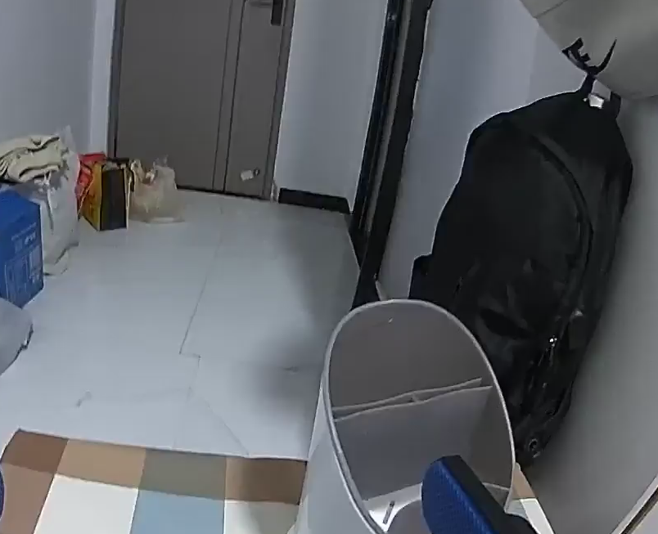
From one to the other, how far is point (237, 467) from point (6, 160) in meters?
1.237

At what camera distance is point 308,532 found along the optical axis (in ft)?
0.809

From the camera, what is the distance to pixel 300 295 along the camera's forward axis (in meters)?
1.658

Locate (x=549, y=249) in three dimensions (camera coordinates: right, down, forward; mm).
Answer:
(205, -20, 434)

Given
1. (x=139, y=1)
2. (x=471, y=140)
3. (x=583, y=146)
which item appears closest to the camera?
(x=583, y=146)

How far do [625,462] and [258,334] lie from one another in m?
1.086

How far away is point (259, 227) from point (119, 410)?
4.361 ft

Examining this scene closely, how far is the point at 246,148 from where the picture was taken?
8.148 ft

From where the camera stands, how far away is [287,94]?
238.6 centimetres

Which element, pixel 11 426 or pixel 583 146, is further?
pixel 11 426

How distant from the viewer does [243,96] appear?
7.816 ft

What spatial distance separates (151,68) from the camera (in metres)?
2.286

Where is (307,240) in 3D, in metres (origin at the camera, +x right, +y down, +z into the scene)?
(-0.092, -0.115, 2.175)

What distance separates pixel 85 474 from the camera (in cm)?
31.5

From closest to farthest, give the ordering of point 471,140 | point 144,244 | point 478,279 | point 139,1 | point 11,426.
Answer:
point 478,279
point 471,140
point 11,426
point 144,244
point 139,1

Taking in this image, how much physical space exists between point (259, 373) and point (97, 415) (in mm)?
415

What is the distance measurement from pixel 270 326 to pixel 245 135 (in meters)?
1.339

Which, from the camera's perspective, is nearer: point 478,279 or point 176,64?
point 478,279

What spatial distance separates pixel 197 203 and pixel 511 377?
2.080 meters

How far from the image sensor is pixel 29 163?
3.916 ft

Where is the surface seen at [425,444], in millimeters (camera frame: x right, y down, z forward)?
(58, 97, 270)

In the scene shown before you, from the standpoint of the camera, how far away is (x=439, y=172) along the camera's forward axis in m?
1.202

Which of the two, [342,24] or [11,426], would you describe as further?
[342,24]
